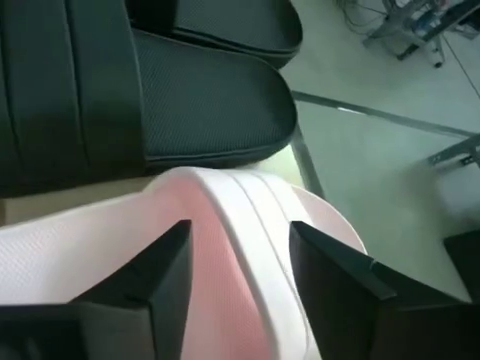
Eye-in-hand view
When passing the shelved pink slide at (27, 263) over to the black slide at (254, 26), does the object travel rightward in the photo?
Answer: yes
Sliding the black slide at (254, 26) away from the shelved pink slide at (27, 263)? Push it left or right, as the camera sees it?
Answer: right
